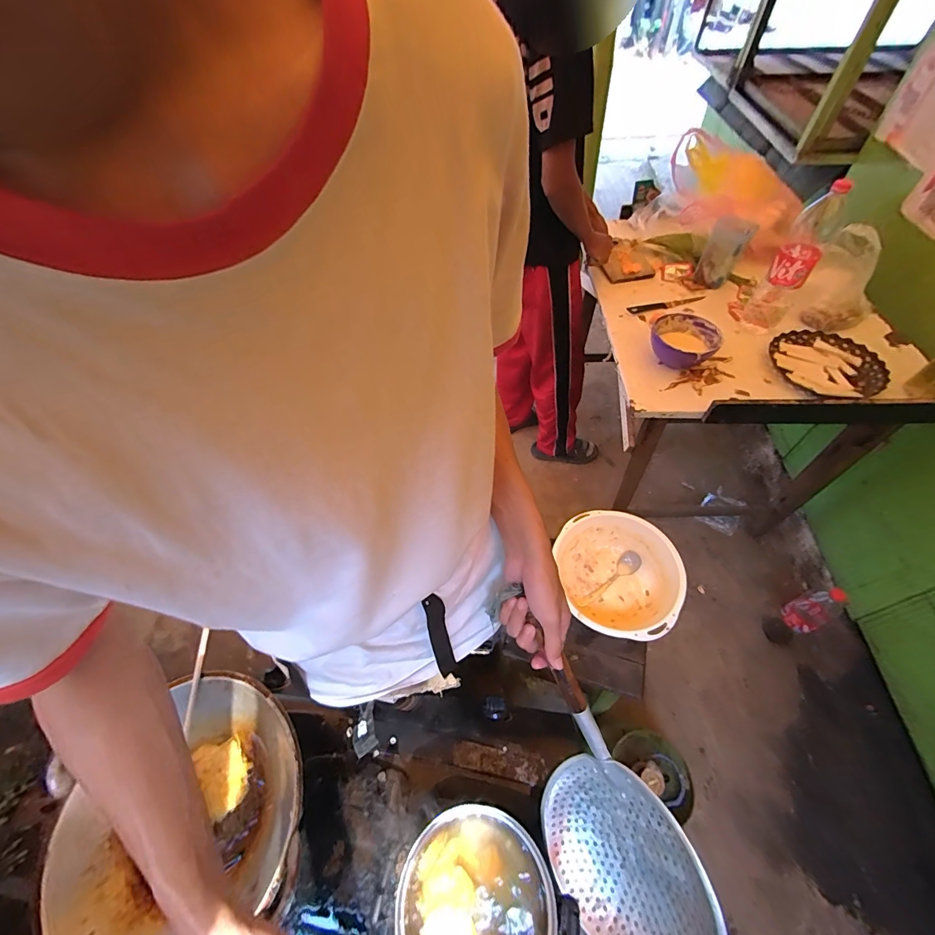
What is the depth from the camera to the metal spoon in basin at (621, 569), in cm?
85.5
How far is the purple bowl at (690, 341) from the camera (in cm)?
94.3
